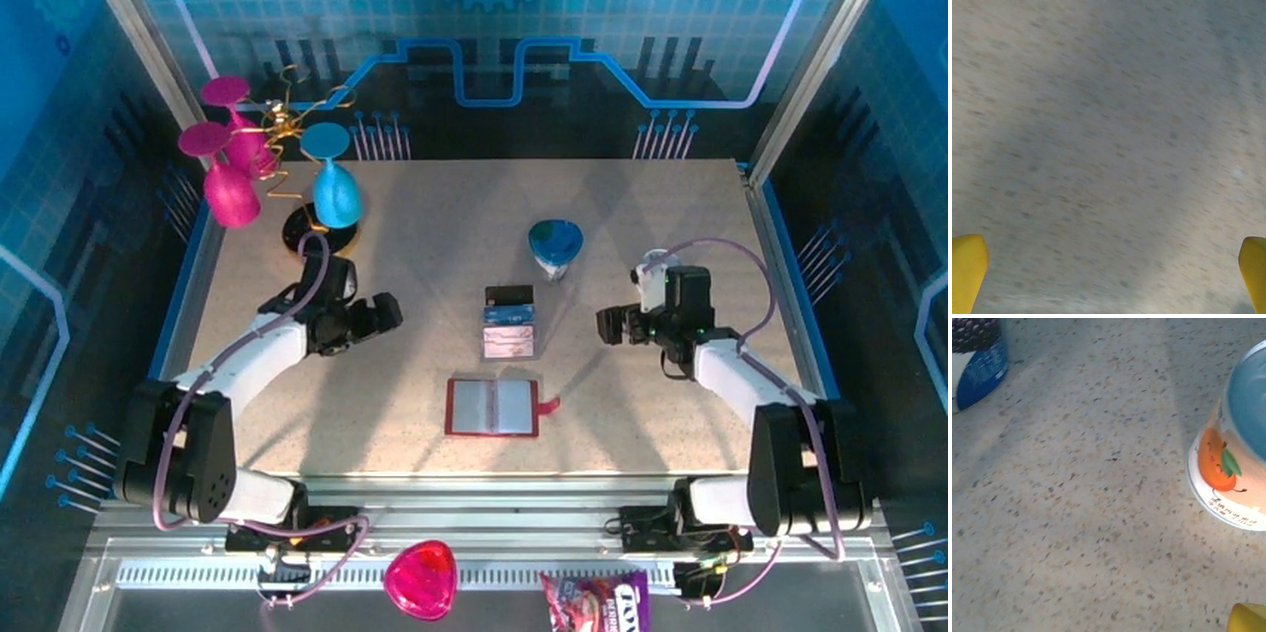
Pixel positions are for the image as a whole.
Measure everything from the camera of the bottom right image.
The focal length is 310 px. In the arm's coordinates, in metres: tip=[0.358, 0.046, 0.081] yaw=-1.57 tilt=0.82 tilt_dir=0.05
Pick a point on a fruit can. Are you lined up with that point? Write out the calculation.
Fruit can: at (1264, 450)
Going straight down, the gripper lands at: (1083, 620)
Gap right in the image ≈ 0.075 m
Gap up in the image ≈ 0.061 m
Image right, in the arm's axes = (cos(yaw), sin(yaw)) = (cos(-1.57), sin(-1.57)) = (0.001, -1.000)
Image up, in the arm's axes = (-sin(yaw), cos(yaw)) = (1.000, 0.001)
Move = gap right × image right + gap up × image up = 0.075 × (0.001, -1.000) + 0.061 × (1.000, 0.001) = (0.061, -0.075) m
Goal = tip + move = (0.358, 0.046) + (0.061, -0.075) = (0.419, -0.029) m
Length of the move = √(0.061² + (-0.075)²) = 0.097 m
Lined up (within 0.02 m)? 0.097 ≥ 0.02, so no
